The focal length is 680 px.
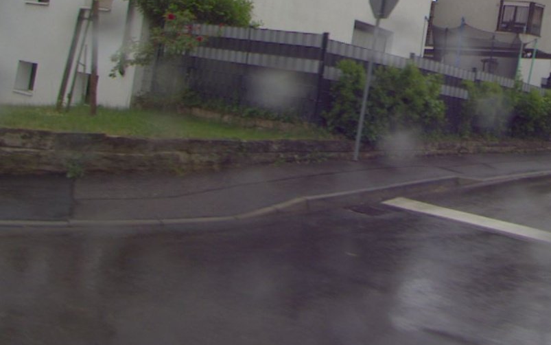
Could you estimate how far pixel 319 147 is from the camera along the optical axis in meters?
10.2

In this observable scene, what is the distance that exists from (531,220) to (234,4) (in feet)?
27.3

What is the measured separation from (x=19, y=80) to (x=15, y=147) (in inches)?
427

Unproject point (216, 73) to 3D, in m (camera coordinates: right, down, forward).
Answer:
(-1.02, -1.71, 12.68)

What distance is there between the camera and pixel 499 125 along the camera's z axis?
15281mm

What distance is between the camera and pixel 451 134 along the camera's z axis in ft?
44.8

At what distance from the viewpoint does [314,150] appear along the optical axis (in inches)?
399

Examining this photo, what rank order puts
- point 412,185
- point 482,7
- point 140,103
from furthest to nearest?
point 482,7
point 140,103
point 412,185

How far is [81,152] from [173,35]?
5.09m

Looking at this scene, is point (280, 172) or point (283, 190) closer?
point (283, 190)

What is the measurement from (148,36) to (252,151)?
6.31 meters

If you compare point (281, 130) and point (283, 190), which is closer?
point (283, 190)

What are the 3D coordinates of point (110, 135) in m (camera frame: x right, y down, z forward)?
(-1.83, -0.43, 8.38)

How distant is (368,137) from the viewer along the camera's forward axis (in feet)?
36.0

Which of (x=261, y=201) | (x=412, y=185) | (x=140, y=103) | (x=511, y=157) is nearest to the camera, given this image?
(x=261, y=201)

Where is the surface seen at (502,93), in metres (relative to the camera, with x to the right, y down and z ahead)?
(4.95, -1.62, 14.23)

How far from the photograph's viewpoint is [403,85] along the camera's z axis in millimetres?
11541

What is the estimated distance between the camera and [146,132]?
910 cm

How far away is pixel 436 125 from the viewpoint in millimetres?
13101

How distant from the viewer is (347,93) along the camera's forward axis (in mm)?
10619

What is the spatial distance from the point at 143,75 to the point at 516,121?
341 inches

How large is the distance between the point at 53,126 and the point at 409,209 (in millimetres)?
4330

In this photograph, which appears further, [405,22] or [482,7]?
[482,7]
